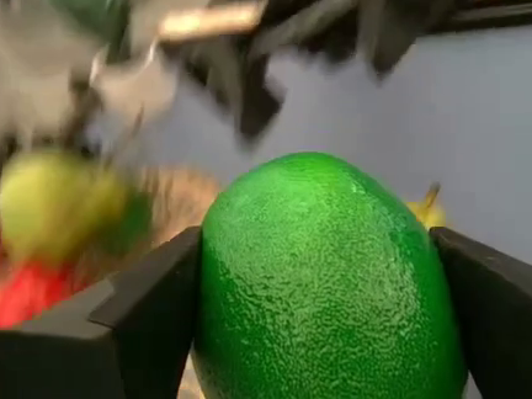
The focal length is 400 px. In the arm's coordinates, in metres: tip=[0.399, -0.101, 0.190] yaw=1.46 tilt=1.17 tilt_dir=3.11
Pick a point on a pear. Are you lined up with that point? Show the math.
Pear: at (63, 196)
Going straight down, the gripper lands at: (318, 250)
Offset right in the image ≈ -0.186 m
Offset up in the image ≈ 0.133 m
Image right, in the arm's axes = (cos(yaw), sin(yaw)) = (cos(1.46), sin(1.46)) = (0.111, 0.994)
Image up, in the arm's axes = (-sin(yaw), cos(yaw)) = (-0.994, 0.111)
Move = offset right × image right + offset up × image up = -0.186 × (0.111, 0.994) + 0.133 × (-0.994, 0.111) = (-0.153, -0.170) m
New position = tip + move = (0.399, -0.101) + (-0.153, -0.170) = (0.246, -0.271) m
Length of the move = √((-0.153)² + (-0.170)²) = 0.229 m
Lined up (within 0.02 m)? 0.229 ≥ 0.02, so no
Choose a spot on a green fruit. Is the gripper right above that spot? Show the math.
Green fruit: at (325, 325)
Going straight down, the gripper lands at: (318, 250)
Offset right in the image ≈ 0.002 m
Offset up in the image ≈ -0.031 m
Image right, in the arm's axes = (cos(yaw), sin(yaw)) = (cos(1.46), sin(1.46)) = (0.111, 0.994)
Image up, in the arm's axes = (-sin(yaw), cos(yaw)) = (-0.994, 0.111)
Move = offset right × image right + offset up × image up = 0.002 × (0.111, 0.994) + (-0.031) × (-0.994, 0.111) = (0.031, -0.001) m
New position = tip + move = (0.399, -0.101) + (0.031, -0.001) = (0.430, -0.102) m
Length of the move = √(0.031² + (-0.001)²) = 0.031 m
Lined up (within 0.02 m)? 0.031 ≥ 0.02, so no
